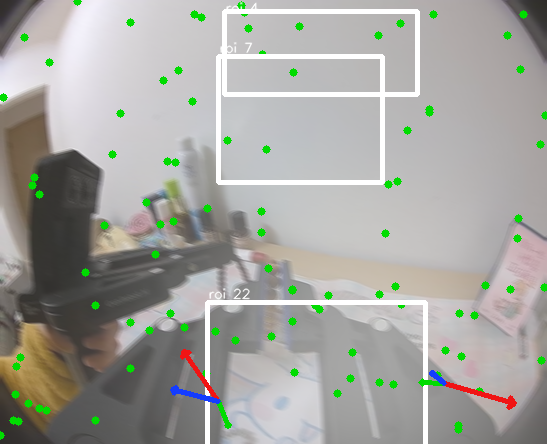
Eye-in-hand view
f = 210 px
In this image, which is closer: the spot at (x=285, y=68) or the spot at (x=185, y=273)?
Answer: The spot at (x=185, y=273)
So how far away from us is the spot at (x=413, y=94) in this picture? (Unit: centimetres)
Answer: 22.7 centimeters
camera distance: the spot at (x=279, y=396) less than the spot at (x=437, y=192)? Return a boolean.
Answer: True
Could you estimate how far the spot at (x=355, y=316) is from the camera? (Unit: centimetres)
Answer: 25.1 centimeters
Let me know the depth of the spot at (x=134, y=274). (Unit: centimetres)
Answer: 10.2 centimeters
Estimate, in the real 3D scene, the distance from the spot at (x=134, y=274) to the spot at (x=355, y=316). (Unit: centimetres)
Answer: 26.7 centimeters
